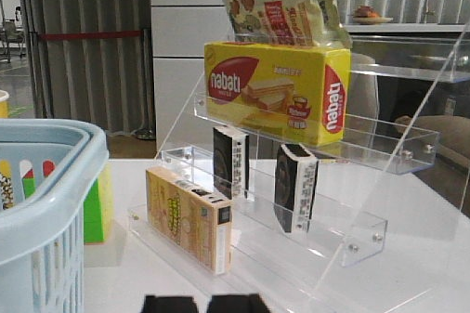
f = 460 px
The yellow nabati box @ x=284, y=91 width? [cm] Format: JSON
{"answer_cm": 9.3}
Using depth, how far is the tan box @ x=193, y=215 from the yellow nabati box @ x=284, y=91? [cm] Format: JSON
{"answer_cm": 16.2}
